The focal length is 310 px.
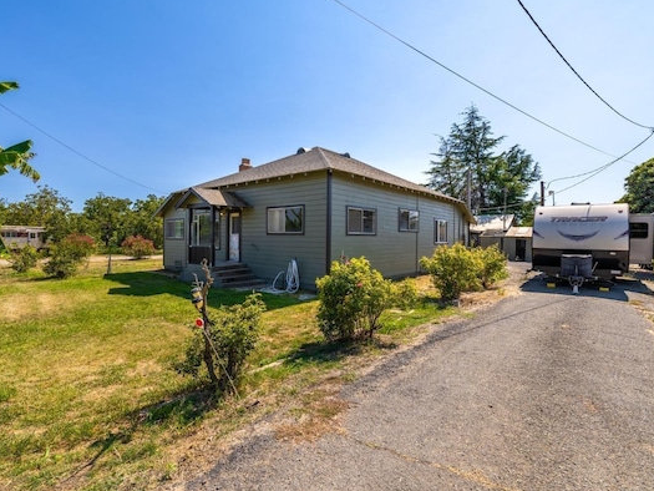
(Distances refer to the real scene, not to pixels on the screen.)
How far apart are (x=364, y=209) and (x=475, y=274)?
14.5 ft

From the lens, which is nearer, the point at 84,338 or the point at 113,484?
the point at 113,484

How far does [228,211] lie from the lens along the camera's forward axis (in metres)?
13.2

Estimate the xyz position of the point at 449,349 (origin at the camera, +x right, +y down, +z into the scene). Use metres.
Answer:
(2.00, 1.70, 5.18)

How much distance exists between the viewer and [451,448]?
2.69 m

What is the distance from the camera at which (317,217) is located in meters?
10.6

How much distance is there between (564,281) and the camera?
12.0 meters

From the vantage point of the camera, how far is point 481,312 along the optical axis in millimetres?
7793

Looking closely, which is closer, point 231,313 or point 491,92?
point 231,313

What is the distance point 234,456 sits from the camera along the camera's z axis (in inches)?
103

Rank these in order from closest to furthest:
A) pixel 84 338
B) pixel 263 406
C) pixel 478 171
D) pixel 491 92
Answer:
pixel 263 406
pixel 84 338
pixel 491 92
pixel 478 171

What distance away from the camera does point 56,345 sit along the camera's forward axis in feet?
18.2

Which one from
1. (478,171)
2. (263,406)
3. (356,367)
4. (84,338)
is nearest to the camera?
(263,406)

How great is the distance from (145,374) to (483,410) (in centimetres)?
437

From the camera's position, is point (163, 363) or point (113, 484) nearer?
point (113, 484)

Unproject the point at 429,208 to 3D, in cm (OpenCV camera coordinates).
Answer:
(508, -184, 1563)

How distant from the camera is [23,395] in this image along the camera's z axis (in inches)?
153

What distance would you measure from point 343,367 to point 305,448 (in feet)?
6.23

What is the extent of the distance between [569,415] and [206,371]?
4.16 meters

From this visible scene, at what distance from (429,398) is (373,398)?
63cm

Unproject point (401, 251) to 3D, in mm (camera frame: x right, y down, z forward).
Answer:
(3280, 231, 13811)

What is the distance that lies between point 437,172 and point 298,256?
3254cm

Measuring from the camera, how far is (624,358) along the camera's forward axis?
189 inches
